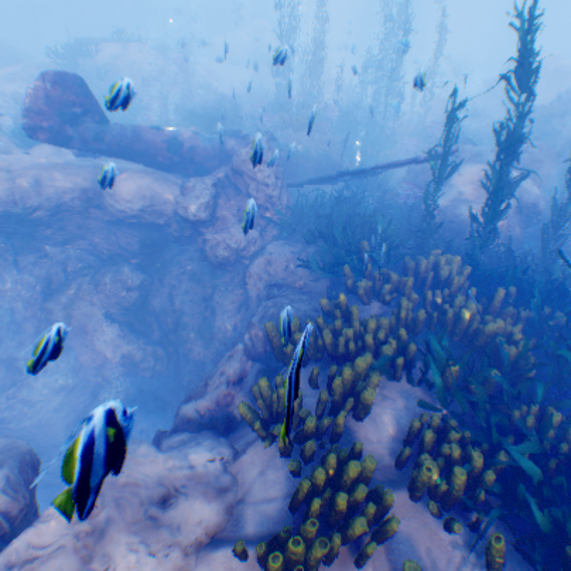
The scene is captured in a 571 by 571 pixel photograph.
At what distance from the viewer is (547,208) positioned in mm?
14341

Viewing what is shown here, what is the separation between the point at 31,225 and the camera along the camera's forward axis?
12949 mm

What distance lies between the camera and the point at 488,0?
64613 mm

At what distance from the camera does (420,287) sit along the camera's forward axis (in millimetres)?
9105

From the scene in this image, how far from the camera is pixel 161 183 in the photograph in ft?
41.5

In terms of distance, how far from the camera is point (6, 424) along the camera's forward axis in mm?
13285

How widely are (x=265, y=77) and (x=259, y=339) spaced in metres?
35.9

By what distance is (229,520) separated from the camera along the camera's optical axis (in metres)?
4.90

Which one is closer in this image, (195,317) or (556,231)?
(556,231)

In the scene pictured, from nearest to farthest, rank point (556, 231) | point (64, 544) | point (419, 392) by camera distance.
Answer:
point (64, 544) < point (419, 392) < point (556, 231)

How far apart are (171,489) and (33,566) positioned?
1320 millimetres

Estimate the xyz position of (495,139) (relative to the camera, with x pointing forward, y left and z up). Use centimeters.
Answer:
(818, -397, 279)

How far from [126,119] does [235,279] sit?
14169mm

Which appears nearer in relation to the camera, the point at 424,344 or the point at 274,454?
the point at 274,454

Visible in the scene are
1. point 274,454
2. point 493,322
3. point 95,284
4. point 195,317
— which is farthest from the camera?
point 95,284

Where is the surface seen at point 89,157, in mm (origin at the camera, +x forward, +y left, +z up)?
(14391, 6297, 4188)

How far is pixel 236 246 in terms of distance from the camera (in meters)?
11.7

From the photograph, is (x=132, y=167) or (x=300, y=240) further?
(x=132, y=167)

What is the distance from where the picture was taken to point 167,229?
1283cm

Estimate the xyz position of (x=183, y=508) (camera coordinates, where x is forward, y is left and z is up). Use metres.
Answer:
(4.88, 1.03, -2.21)

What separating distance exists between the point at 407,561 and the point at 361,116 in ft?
84.1

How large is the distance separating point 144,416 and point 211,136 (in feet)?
31.2

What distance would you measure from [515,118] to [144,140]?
928cm
